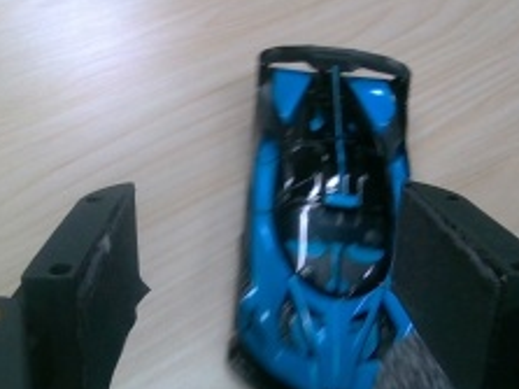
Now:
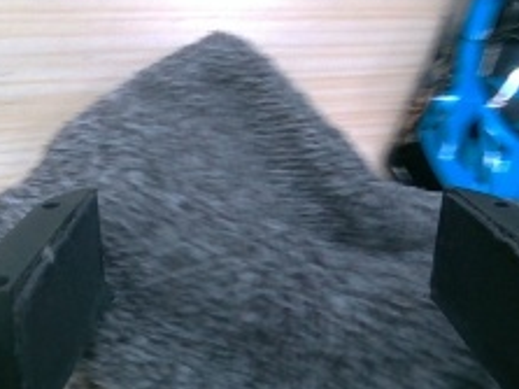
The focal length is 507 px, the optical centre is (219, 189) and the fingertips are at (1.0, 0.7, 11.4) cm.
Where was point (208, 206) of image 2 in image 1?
out of view
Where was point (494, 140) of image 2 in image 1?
[310, 313]
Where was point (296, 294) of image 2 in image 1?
out of view
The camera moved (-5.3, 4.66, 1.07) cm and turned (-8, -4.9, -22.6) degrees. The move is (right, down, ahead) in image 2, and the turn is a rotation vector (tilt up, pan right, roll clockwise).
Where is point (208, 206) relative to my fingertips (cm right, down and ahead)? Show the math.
Same point in image 1: out of view, so can't triangulate
Depth by eye ≈ 12.9 cm
Right of the camera = (x - centre x) * depth / focal length = (208 - 219) * 12.9 / 507 = -0.3 cm
Down from the camera = (y - centre y) * depth / focal length = (206 - 189) * 12.9 / 507 = 0.4 cm
From the fingertips = (right, down, depth) - fingertips = (-0.3, 0.4, 12.9) - (1.0, 0.7, 11.4) = (-1.3, -0.3, 1.5) cm
Between the fingers? no
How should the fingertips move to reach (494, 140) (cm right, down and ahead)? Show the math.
Same point in image 1: (310, 313)
Lens distortion: small
Corrected for the turn = (310, 313) rotated by (8, 4.9, 22.6) degrees = (311, 276)
Parallax in x = 311 - 494 = -183 px
Pixels from centre = 311 - 219 = 92 px
Depth = (focal length * move right - pixels from centre * move ahead) / parallax = (507 * (-5.3) - 92 * 1.07) / (-183) = (-2687.1 - 98.44) / (-183) = -2785.54 / (-183) = 15.2 cm
Right of the camera = (x - centre x) * depth / focal length = (494 - 219) * 15.2 / 507 = 8.2 cm
Down from the camera = (y - centre y) * depth / focal length = (140 - 189) * 15.2 / 507 = -1.5 cm
From the fingertips = (right, down, depth) - fingertips = (8.2, -1.5, 15.2) - (1.0, 0.7, 11.4) = (7.2, -2.2, 3.8) cm
Between the fingers? no
